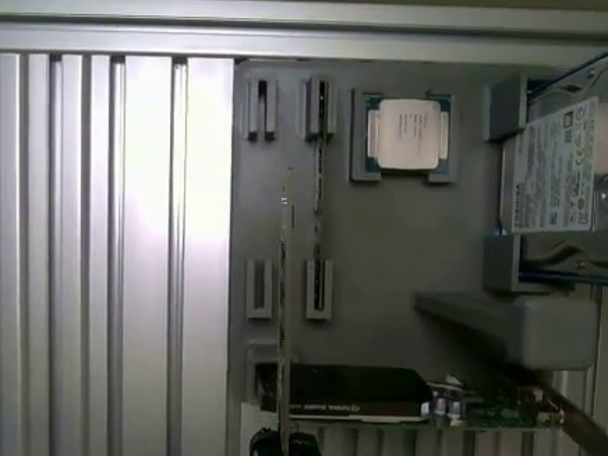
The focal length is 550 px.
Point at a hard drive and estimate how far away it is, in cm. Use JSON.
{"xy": [591, 191], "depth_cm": 25.1}
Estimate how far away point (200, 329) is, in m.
0.36
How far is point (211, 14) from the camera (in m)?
0.34
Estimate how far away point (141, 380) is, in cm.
36.0
